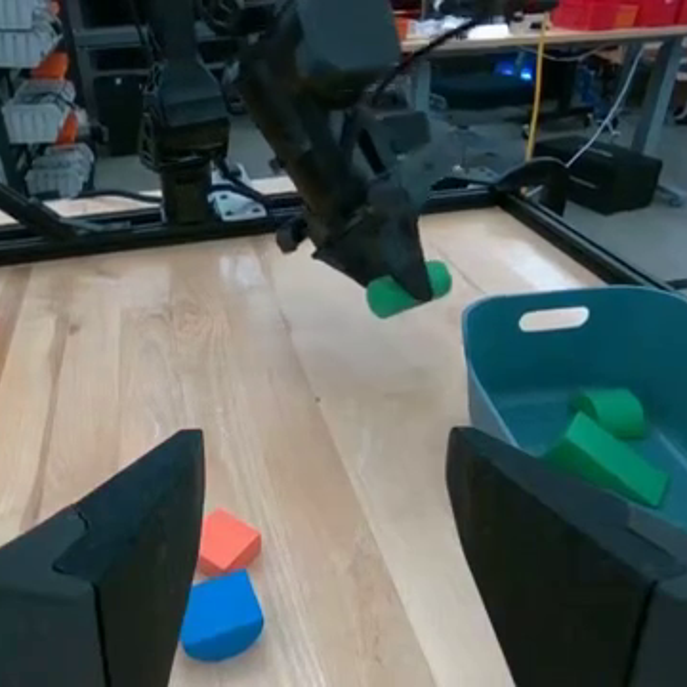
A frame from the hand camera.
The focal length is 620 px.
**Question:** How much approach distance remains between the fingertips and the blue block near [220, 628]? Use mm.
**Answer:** About 120 millimetres along the axis.

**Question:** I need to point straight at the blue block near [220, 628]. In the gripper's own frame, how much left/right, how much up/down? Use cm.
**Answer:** It's 3.0 centimetres to the left and 16.1 centimetres down.

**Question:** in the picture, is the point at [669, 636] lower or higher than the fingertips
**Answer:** The point at [669, 636] is lower in the picture.

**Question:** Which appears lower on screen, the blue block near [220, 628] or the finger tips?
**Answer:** In the frame, the blue block near [220, 628] appears lower than the finger tips.

